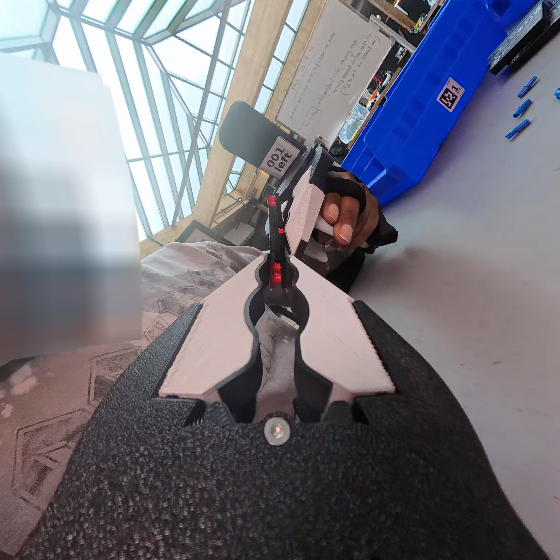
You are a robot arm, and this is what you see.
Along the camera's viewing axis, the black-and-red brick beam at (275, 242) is 0.153 metres out.
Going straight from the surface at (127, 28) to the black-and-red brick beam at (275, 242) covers 6.884 metres.
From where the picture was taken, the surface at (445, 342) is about 0.149 metres away.
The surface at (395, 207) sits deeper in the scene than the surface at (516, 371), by 0.267 metres.
